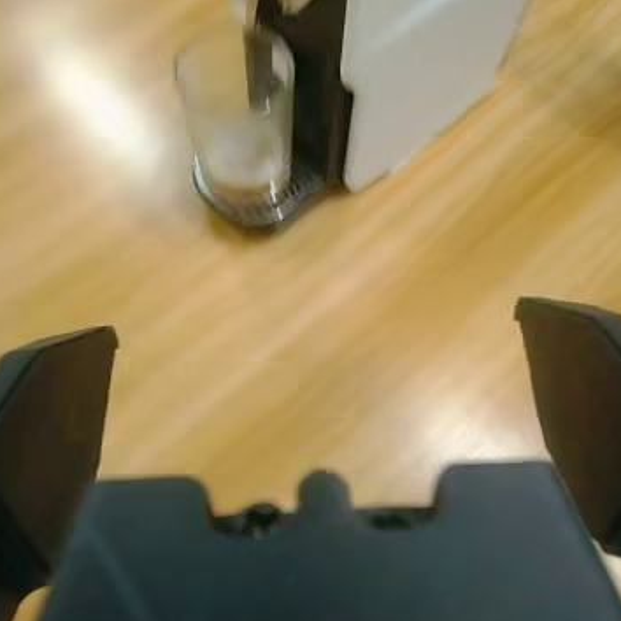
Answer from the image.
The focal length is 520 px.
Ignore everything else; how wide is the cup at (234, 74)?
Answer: 0.064 meters.
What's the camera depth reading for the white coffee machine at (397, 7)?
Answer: 0.290 meters.
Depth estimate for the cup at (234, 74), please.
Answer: 0.340 meters.
